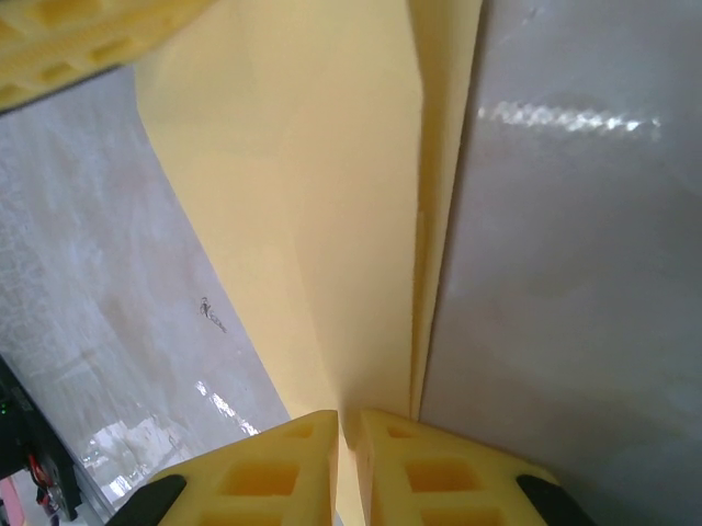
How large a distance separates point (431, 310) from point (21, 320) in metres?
0.340

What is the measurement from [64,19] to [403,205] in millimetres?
61

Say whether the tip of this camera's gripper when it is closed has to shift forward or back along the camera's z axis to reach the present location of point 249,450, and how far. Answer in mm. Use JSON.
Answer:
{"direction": "back", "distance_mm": 22}

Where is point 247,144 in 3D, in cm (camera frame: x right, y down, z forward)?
(-2.2, -2.6, 8.9)

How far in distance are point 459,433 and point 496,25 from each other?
0.209 ft

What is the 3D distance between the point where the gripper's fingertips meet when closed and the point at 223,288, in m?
0.050

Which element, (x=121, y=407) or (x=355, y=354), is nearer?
(x=355, y=354)

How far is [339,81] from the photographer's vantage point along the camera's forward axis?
69 mm

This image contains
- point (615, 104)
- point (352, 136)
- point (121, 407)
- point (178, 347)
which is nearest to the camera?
point (615, 104)

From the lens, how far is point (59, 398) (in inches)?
11.40

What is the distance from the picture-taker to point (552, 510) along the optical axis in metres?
0.055

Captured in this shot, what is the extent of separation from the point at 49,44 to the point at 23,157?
6.39 inches

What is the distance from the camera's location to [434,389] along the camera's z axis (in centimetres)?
7.7

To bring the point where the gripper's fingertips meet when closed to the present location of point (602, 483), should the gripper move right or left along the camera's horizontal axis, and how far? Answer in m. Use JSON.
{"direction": "right", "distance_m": 0.035}

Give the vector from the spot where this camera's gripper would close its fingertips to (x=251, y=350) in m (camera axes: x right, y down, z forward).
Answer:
(-0.027, -0.014, 0.019)

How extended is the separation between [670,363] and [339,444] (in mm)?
68

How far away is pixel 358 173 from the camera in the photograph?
0.072 m

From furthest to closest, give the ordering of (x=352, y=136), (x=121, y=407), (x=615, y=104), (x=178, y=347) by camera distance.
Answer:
(x=121, y=407)
(x=178, y=347)
(x=352, y=136)
(x=615, y=104)

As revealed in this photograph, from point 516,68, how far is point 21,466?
482mm

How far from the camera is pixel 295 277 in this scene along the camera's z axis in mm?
92

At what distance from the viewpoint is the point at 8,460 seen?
362 millimetres

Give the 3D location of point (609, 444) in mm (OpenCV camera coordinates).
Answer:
(36, 25, 59)

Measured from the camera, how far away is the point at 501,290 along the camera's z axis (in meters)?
0.064

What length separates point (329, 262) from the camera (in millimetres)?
83

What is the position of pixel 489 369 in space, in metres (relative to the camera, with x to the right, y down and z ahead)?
(0.022, 0.016, 0.068)

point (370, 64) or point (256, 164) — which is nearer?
point (370, 64)

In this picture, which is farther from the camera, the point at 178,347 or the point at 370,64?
the point at 178,347
